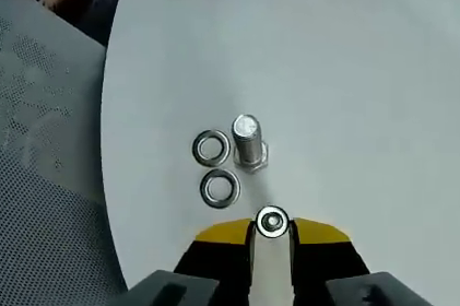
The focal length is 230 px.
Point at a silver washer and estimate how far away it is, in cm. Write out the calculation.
Position in the image: (210, 134)
Opposite edges: (192, 148), (230, 148)
Apparent size = 230 - 192 = 38 px
True size: about 3.6 cm
Depth = focal length * true size / apparent size = 230 * 3.6 / 38 = 21.8 cm
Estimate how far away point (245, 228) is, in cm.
9.9
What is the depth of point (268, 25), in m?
0.288
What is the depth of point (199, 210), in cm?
18.4
